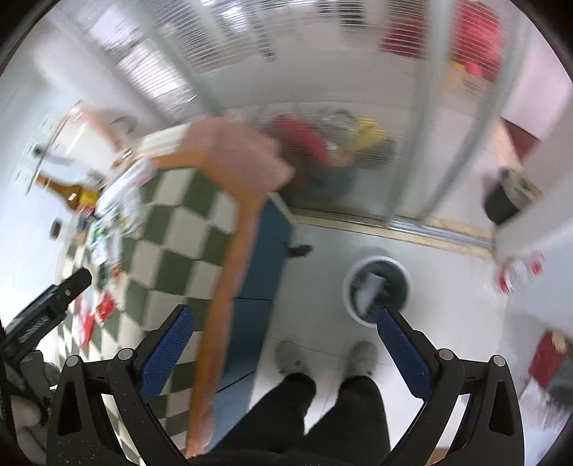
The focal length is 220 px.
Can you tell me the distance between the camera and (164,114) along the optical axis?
52.0 cm

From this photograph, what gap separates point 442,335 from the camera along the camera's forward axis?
0.761m

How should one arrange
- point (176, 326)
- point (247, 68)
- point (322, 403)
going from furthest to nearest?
point (322, 403) → point (247, 68) → point (176, 326)

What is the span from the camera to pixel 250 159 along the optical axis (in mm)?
456

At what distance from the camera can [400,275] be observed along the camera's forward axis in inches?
27.34

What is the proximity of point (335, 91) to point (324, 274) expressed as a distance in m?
0.782

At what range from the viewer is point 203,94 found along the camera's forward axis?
0.447 m

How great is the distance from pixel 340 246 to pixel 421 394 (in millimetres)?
980

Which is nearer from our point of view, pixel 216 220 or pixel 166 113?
pixel 216 220

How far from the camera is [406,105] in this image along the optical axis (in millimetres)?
325

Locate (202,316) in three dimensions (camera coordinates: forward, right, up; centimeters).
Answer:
(43.3, -17.6, -15.6)

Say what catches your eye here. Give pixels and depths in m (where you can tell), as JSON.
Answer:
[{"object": "metal track", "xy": [394, 222]}, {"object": "bottle", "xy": [67, 189]}, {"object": "blue panel", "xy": [264, 251], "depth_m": 0.746}, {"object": "round bin", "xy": [376, 287], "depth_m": 0.786}]

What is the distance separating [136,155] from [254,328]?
0.703 m

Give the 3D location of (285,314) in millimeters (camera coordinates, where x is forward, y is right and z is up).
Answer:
(993, 5, -329)

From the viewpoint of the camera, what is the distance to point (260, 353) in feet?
3.092

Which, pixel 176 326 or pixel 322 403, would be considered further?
pixel 322 403

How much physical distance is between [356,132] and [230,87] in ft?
1.059

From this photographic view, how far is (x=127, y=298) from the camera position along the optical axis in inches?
13.00
